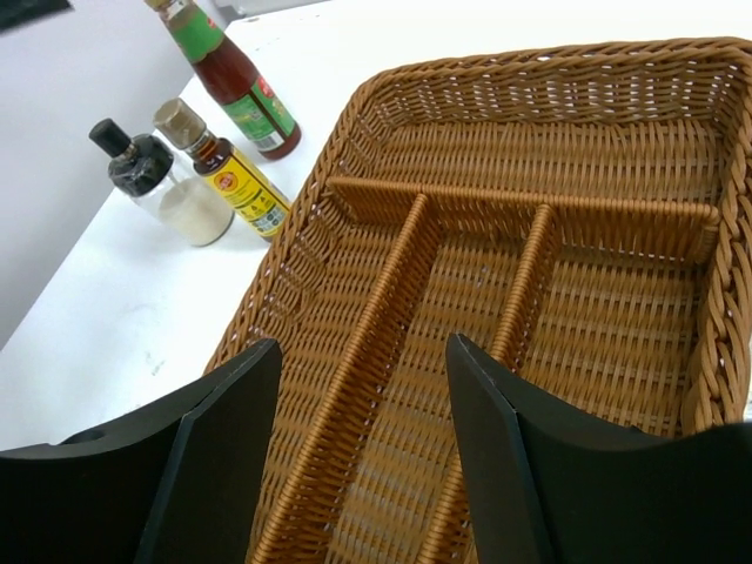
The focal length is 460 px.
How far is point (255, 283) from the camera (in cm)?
34.3
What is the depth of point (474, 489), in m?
0.11
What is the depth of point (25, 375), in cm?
51.9
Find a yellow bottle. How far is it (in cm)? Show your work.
Location: (256, 200)
Edge pixels: (207, 181), (237, 151)
Apparent span = sqrt((237 - 207)^2 + (181 - 151)^2) = 42 px
Actual span: about 3.4 cm
Depth = focal length * actual span / apparent span = 460 * 3.4 / 42 = 37.2 cm
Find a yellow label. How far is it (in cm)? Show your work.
Location: (239, 181)
Edge pixels: (235, 210), (266, 179)
Apparent span = sqrt((266 - 235)^2 + (210 - 179)^2) = 44 px
Actual span: about 3.7 cm
Depth = focal length * actual span / apparent span = 460 * 3.7 / 44 = 38.7 cm
